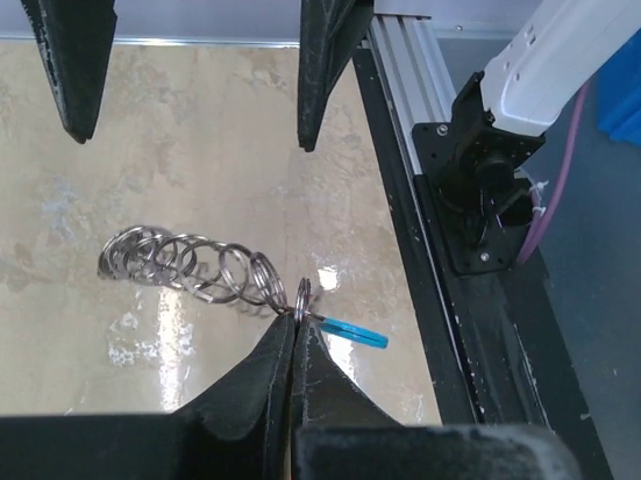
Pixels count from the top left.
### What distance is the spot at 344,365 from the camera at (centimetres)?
roughly 42.7 centimetres

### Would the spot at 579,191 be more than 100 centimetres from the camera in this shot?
no

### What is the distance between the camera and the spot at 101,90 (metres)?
roughly 0.192 metres

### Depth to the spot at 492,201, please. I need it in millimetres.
roughly 467 millimetres

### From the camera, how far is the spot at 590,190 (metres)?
roughly 0.569 metres

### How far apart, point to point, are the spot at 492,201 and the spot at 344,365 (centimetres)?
roughly 22.5 centimetres

